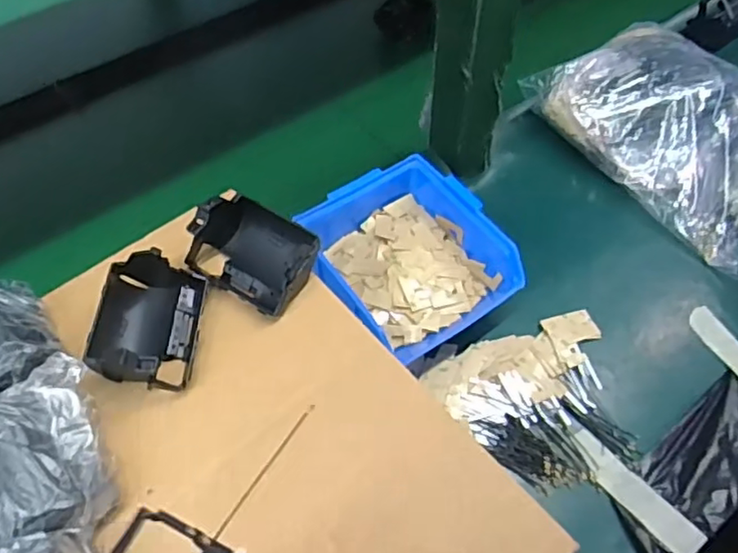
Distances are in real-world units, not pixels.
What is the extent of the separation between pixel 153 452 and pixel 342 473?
0.328ft

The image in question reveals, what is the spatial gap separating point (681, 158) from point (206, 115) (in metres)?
0.50

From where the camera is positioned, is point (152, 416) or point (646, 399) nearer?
point (152, 416)

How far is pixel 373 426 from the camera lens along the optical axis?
0.34 m

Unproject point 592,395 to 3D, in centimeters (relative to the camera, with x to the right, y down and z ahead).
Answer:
(16.3, 8.6, 46.1)

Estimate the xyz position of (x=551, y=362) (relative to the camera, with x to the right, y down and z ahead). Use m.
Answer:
(0.136, 0.063, 0.471)

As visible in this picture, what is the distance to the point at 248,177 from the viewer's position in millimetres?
574

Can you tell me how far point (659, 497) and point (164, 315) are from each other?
1.104 ft

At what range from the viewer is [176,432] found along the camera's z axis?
0.34 metres

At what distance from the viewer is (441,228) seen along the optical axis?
509 millimetres

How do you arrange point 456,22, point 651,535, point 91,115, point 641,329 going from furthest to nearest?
1. point 91,115
2. point 641,329
3. point 456,22
4. point 651,535

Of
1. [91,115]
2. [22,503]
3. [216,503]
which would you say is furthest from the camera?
[91,115]

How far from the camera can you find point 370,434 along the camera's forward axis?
1.105 ft

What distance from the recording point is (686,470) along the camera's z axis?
0.43 meters

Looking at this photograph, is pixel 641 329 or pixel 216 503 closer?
pixel 216 503

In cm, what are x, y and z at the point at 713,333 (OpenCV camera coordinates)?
(26.8, 4.4, 49.1)

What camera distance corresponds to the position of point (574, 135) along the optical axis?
0.57 meters

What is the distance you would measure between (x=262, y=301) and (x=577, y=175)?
0.34m

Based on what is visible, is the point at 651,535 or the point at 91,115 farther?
the point at 91,115

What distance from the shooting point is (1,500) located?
0.28 meters

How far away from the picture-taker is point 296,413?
34.6 cm

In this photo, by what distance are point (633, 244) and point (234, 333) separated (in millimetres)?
352

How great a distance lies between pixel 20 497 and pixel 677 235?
1.657ft
